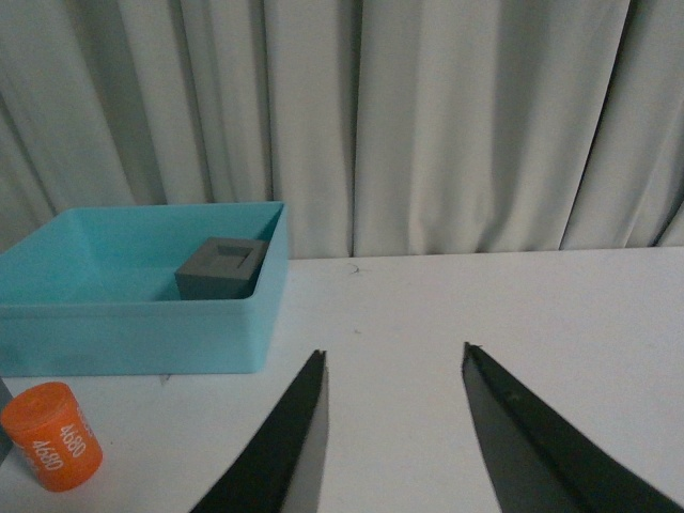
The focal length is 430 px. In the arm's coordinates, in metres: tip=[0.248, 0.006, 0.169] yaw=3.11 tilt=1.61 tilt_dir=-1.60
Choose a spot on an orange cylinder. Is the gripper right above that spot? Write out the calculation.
Orange cylinder: pixel (50, 436)
Where the gripper would land: below the picture
Gap right in the picture ≈ -0.239 m
Gap up in the picture ≈ 0.146 m
Picture right, in the arm's axes = (cos(yaw), sin(yaw)) = (cos(3.11), sin(3.11)) = (-1.000, 0.032)
Picture up, in the arm's axes = (-sin(yaw), cos(yaw)) = (-0.032, -1.000)
Move = gap right * picture right + gap up * picture up = -0.239 * (-1.000, 0.032) + 0.146 * (-0.032, -1.000) = (0.234, -0.154) m
Target = tip + move = (0.248, 0.006) + (0.234, -0.154) = (0.482, -0.148) m
Length of the move = sqrt(0.234^2 + (-0.154)^2) = 0.280 m
Lined up (within 0.02 m)? 0.280 >= 0.02, so no
